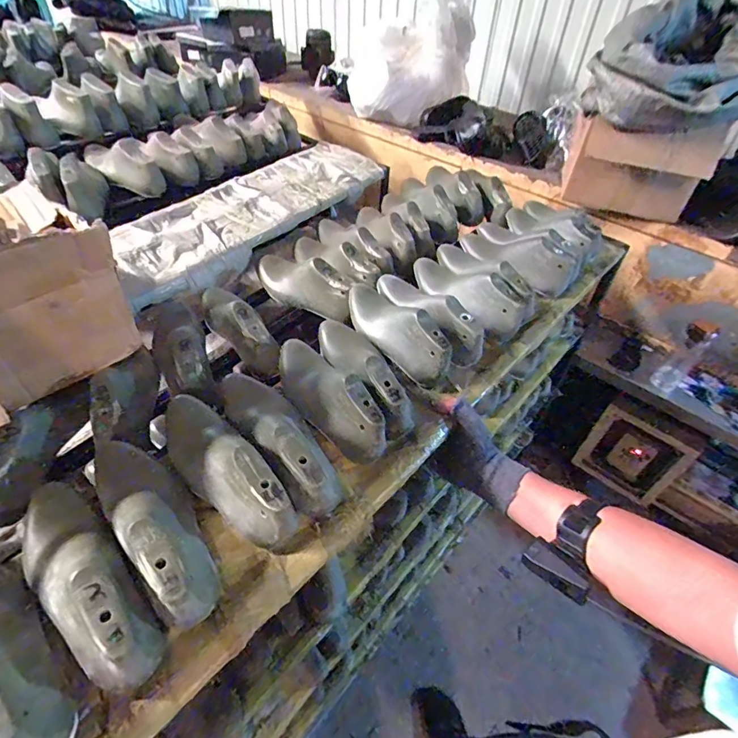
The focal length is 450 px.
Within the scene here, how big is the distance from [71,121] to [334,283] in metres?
0.96

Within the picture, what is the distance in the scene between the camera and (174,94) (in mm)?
1298

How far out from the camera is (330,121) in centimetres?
176.5

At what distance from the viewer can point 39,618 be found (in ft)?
1.29

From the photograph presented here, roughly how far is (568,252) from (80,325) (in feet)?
2.57

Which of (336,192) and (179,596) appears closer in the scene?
(179,596)

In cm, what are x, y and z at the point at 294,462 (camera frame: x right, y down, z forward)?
(-7.7, 9.7, 46.1)

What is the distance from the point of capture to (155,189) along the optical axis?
109.0 cm

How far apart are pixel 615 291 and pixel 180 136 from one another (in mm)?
1245

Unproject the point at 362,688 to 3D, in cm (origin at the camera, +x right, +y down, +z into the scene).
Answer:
(-1.8, 87.9, 122.5)

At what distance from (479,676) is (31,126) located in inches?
74.91

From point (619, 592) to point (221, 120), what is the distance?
1.37 meters

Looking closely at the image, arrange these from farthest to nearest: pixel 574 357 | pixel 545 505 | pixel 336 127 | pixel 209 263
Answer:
pixel 336 127 > pixel 574 357 > pixel 209 263 > pixel 545 505

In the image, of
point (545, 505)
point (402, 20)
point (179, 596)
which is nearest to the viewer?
point (179, 596)

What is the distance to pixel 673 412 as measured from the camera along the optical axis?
3.740ft

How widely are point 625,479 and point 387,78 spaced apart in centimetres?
149.3

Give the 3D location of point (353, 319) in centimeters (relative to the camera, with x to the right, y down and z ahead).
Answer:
(-2.5, -8.1, 72.6)

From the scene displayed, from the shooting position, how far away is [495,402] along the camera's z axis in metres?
0.92

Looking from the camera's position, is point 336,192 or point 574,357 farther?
point 574,357

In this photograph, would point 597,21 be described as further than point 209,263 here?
Yes

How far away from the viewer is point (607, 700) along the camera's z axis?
124.3cm

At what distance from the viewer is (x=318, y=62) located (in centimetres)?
189.6

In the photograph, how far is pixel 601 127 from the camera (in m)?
1.01
